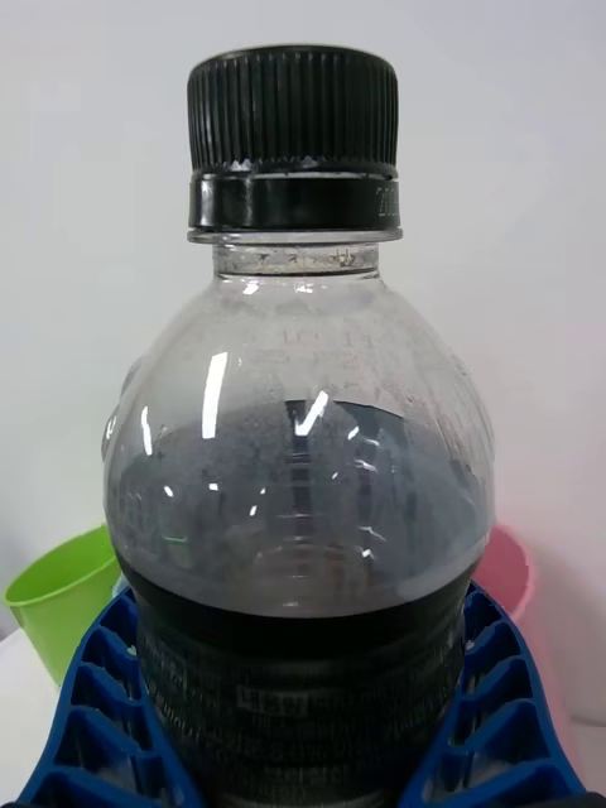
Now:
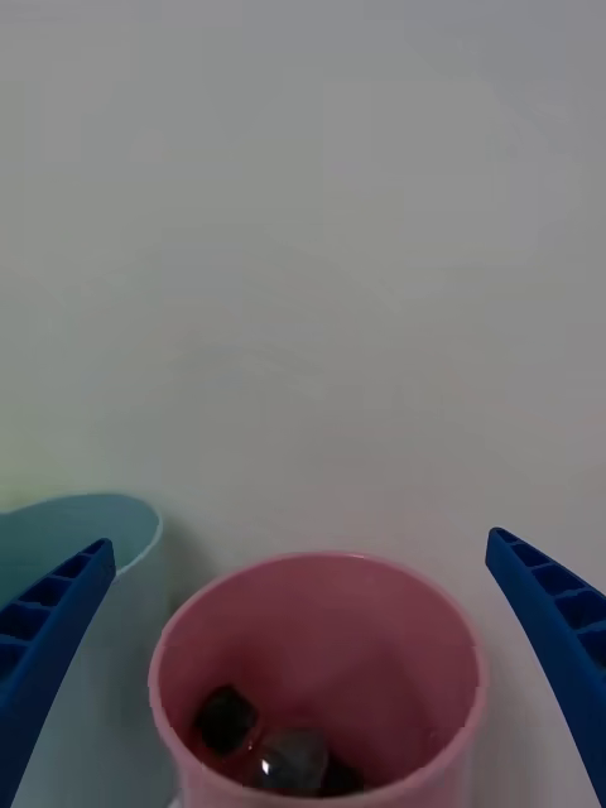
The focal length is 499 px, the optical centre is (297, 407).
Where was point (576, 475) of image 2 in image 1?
[588, 411]
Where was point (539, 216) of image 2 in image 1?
[494, 219]
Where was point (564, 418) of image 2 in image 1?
[564, 367]
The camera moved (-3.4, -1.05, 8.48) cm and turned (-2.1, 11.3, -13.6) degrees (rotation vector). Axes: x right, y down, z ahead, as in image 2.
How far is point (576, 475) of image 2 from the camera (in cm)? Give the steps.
Same point in image 1: (588, 411)
Lens distortion: small
Without the rotation = (588, 411) rotated by (2.1, -11.3, 13.6) degrees = (463, 445)
Disparity in x = 463 - 576 = -113 px
Pixels from centre = 463 - 297 = 166 px
Depth = (focal length * move right - pixels from centre * move ahead) / disparity = (499 * (-3.4) - 166 * 8.48) / (-113) = (-1696.6 - 1407.68) / (-113) = -3104.28 / (-113) = 27.5 cm
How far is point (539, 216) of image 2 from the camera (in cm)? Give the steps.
Same point in image 1: (494, 219)
Lens distortion: small
Without the rotation = (494, 219) rotated by (2.1, -11.3, 13.6) degrees = (428, 249)
Disparity in x = 428 - 539 = -111 px
Pixels from centre = 428 - 297 = 131 px
Depth = (focal length * move right - pixels from centre * move ahead) / disparity = (499 * (-3.4) - 131 * 8.48) / (-111) = (-1696.6 - 1110.88) / (-111) = -2807.48 / (-111) = 25.3 cm
